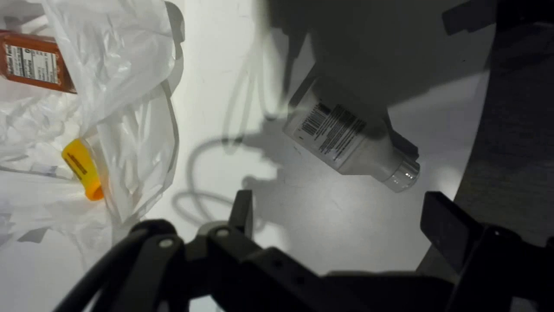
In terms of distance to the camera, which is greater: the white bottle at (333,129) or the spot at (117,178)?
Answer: the spot at (117,178)
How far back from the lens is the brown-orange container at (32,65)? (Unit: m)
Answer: 0.289 meters
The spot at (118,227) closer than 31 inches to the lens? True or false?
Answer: true
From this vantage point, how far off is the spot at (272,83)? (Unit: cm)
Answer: 29.3 centimeters
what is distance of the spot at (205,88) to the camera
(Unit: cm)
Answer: 30.9 centimeters
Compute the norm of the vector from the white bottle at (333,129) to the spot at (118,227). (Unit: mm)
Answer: 269 millimeters
